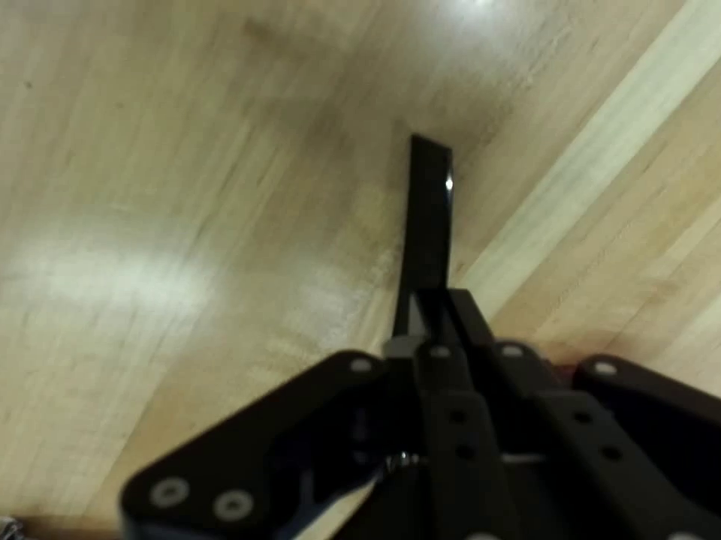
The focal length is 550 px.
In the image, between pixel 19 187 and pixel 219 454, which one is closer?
pixel 219 454

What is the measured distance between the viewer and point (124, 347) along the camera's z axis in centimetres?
17.1

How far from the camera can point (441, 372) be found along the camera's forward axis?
11.8 centimetres

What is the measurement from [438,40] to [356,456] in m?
0.105

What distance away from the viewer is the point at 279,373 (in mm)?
199

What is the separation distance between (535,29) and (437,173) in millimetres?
46

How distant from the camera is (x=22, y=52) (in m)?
0.116

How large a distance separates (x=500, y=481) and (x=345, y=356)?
48 millimetres

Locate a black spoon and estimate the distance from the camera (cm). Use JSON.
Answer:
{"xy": [428, 210], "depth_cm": 17.0}

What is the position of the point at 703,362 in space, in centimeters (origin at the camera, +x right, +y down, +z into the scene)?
(17.5, 4.7, 28.5)

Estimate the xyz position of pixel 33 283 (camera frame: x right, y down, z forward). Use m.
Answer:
(-0.089, 0.004, 0.149)

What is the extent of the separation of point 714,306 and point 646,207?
88mm

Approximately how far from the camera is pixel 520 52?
0.151 metres

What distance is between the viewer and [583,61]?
0.158 metres

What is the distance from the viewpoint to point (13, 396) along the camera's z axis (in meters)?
0.169

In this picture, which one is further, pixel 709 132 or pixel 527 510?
pixel 709 132

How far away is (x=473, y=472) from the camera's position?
0.266 feet

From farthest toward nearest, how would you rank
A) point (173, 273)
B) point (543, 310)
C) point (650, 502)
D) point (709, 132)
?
point (543, 310) → point (709, 132) → point (173, 273) → point (650, 502)
